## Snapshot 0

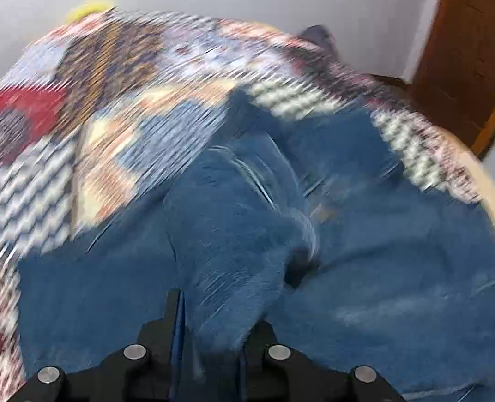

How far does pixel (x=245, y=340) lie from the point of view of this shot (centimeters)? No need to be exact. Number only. 8
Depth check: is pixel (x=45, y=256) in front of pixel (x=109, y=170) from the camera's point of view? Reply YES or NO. YES
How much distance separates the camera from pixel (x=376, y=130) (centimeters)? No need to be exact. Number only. 27
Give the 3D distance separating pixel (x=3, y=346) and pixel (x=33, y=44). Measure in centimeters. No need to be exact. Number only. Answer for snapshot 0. 56
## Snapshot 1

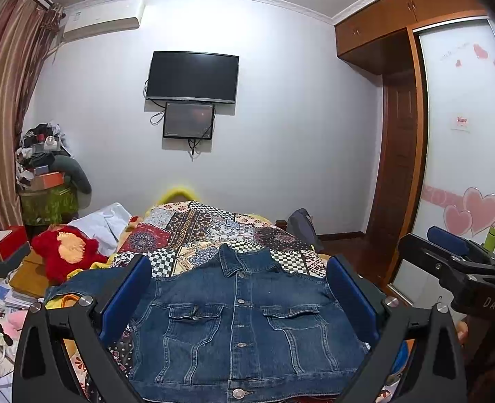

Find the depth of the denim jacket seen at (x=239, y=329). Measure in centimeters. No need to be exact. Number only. 37
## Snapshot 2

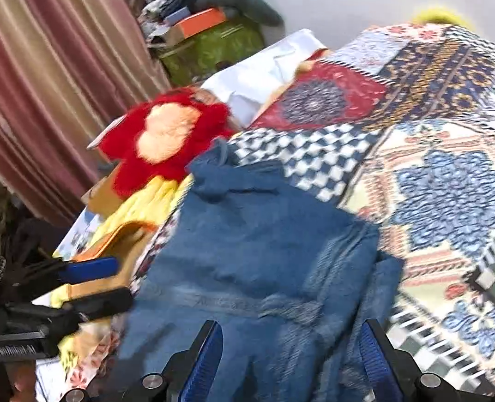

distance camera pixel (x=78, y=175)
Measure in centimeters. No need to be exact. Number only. 140
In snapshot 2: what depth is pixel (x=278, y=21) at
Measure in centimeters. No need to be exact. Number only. 138
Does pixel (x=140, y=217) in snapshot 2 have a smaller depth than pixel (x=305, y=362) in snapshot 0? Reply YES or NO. NO
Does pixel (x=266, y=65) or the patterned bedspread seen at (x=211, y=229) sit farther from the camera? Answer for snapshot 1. pixel (x=266, y=65)
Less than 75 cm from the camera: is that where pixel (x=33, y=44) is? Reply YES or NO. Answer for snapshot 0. YES
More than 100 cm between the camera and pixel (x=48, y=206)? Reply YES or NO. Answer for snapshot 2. YES
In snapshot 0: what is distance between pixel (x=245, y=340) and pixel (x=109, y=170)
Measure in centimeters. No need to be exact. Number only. 22
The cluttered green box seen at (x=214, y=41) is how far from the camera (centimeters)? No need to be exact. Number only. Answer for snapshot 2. 129
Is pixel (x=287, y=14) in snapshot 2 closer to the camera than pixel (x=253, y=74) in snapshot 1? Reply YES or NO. YES
